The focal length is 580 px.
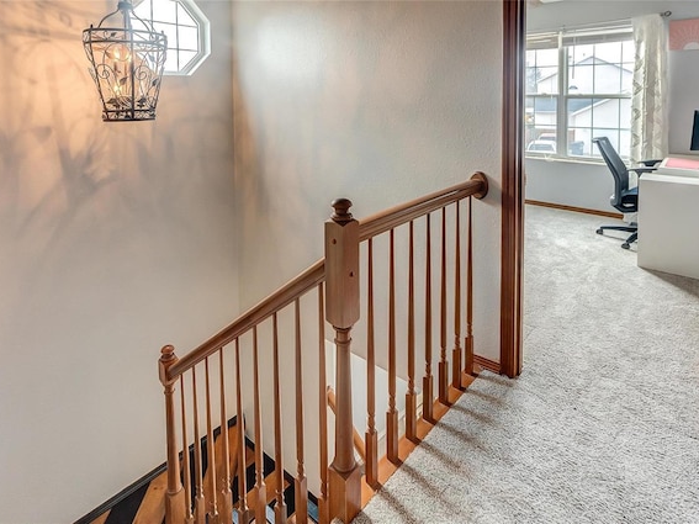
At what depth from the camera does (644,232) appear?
4.16 meters

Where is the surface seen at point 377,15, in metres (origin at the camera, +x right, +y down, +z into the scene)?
(0.14, -1.25, 2.95)

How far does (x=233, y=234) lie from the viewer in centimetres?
429

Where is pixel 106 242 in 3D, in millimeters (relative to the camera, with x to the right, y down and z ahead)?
(-1496, -122, 3582)

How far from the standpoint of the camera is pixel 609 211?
238 inches

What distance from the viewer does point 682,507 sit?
6.07ft

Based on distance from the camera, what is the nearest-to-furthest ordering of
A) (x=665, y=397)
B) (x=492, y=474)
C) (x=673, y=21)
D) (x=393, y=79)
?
(x=492, y=474) → (x=665, y=397) → (x=393, y=79) → (x=673, y=21)

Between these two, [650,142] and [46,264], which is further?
[650,142]

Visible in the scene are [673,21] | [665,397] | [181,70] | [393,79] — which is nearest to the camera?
[665,397]

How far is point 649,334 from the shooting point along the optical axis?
3.08m

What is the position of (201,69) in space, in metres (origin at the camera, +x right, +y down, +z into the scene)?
(-0.97, -1.26, 3.82)

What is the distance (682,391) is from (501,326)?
0.80m

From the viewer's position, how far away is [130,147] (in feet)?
11.7

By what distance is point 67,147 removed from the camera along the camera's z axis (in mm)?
3284

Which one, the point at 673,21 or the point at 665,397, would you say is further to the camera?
the point at 673,21

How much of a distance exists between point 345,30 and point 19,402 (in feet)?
9.12

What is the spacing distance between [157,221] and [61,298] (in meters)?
0.76

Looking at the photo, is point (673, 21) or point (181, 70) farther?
point (673, 21)

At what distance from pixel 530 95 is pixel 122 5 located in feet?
16.3

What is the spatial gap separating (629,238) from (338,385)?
3.76 m

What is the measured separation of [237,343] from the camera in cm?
224

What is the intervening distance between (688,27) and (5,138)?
18.0ft

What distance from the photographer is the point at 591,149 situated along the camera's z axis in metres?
6.23
